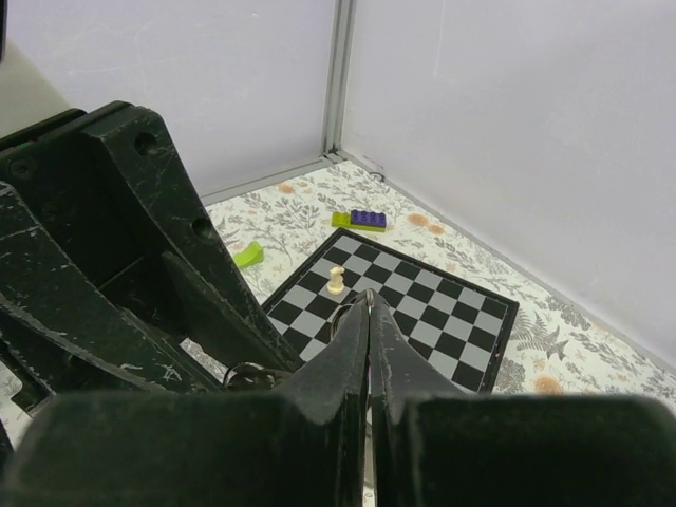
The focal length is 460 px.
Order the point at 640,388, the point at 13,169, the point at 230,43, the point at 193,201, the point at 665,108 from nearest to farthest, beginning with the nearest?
1. the point at 13,169
2. the point at 193,201
3. the point at 665,108
4. the point at 640,388
5. the point at 230,43

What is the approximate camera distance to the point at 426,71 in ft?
2.636

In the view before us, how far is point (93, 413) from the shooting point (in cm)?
3.5

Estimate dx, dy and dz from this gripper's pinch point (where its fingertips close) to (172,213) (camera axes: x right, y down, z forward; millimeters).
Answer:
(-64, -33, 4)

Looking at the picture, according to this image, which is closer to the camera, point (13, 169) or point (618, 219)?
point (13, 169)

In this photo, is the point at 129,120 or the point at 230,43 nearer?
the point at 129,120

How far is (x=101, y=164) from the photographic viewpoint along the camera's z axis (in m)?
0.146

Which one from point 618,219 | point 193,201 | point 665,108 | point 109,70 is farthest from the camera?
point 109,70

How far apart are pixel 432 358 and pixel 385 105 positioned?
54.0cm

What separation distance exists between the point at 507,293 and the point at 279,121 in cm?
56.1

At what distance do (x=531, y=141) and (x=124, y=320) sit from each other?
0.701 m

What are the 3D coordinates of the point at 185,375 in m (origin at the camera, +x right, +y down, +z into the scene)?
(-0.046, 0.037, 0.143)

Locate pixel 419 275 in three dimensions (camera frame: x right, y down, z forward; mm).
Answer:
(128, 34, 702)

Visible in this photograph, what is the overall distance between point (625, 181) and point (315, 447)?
0.714 m

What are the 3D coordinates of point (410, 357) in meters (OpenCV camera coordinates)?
(0.016, 0.022, 0.097)

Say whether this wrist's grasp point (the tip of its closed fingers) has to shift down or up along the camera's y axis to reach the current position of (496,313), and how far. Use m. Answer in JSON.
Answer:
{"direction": "down", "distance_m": 0.068}

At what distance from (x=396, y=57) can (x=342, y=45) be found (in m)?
0.132

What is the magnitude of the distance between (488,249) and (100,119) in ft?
2.456

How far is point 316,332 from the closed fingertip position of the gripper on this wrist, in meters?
0.456

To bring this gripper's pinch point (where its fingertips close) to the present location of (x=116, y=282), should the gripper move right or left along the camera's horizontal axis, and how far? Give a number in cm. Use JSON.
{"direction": "left", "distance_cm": 8.8}

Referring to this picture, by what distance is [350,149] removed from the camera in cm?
103.5

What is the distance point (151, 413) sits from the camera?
34 mm

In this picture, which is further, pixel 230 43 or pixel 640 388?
pixel 230 43

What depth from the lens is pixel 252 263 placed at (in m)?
0.710

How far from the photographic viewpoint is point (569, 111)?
640 millimetres

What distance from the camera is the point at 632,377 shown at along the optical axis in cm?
61.5

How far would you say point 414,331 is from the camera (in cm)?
61.3
